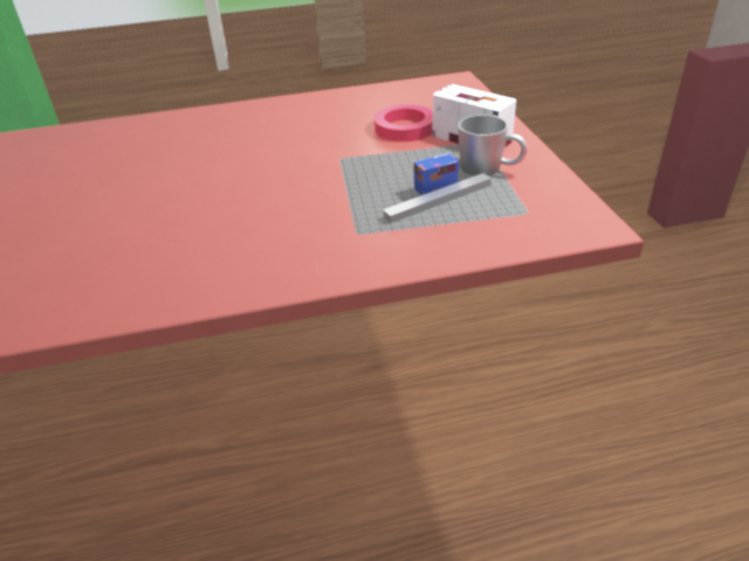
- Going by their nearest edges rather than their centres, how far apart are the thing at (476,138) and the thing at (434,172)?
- 31 millimeters.
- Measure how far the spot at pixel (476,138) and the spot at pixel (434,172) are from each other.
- 87 millimeters.
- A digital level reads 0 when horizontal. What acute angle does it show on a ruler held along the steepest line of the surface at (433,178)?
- 90 deg.
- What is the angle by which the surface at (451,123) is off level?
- 90 deg.
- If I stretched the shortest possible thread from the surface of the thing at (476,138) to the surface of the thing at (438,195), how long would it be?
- 12 millimeters.
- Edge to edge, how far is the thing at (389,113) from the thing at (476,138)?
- 109 millimeters.
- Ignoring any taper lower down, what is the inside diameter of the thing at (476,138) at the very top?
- 72 millimeters.
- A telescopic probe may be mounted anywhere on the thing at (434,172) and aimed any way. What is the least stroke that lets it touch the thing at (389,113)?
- 154 millimeters.
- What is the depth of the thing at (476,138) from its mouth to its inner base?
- 71 millimeters.
